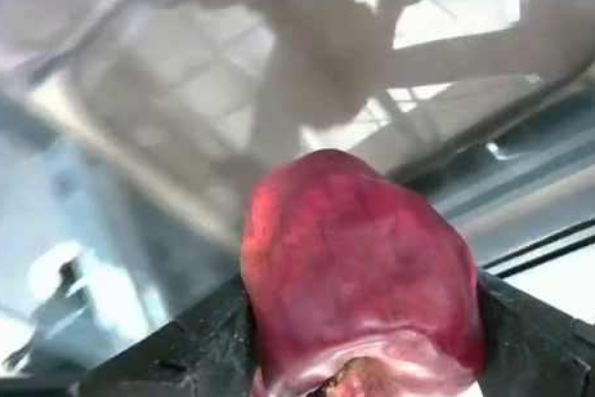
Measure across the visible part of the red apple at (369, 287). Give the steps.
Actual size ~ 4.9 cm
Endpoints: (249, 297), (477, 279)
Apparent size = sqrt((477 - 249)**2 + (297 - 279)**2) = 229 px
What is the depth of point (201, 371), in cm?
6.4
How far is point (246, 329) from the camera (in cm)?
8.4
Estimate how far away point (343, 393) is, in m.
0.094
